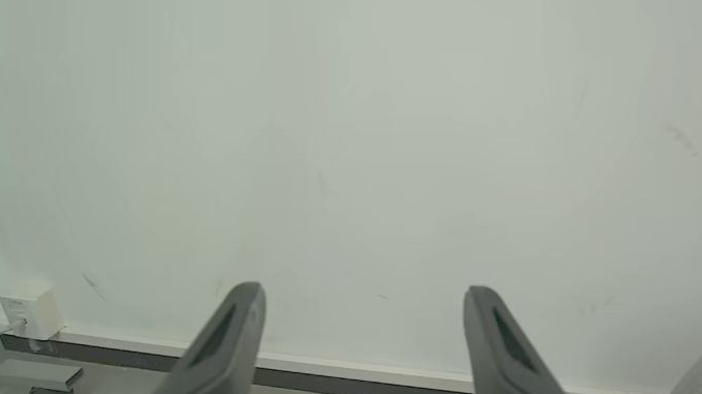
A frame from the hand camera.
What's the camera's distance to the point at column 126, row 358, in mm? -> Approximately 934 mm.
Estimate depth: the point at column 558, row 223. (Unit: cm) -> The camera is 62 cm from the point at column 558, row 223.
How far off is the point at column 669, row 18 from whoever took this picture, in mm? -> I'd say 523 mm.
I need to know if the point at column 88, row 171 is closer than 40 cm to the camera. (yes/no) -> No.
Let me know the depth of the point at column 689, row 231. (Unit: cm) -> It's 58 cm away.
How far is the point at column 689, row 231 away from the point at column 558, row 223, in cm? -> I'd say 15 cm.
